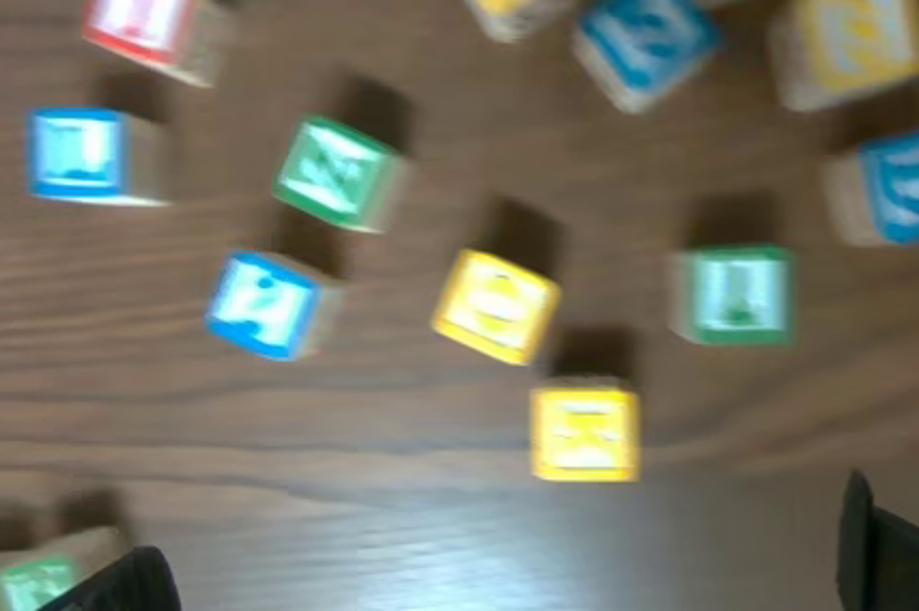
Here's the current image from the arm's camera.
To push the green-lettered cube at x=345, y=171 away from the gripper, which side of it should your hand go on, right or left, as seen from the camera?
Right.

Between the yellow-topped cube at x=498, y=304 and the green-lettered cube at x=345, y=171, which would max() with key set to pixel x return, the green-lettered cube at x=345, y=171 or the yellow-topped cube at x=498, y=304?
The yellow-topped cube.

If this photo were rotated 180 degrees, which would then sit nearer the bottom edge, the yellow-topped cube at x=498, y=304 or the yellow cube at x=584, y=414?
The yellow-topped cube.

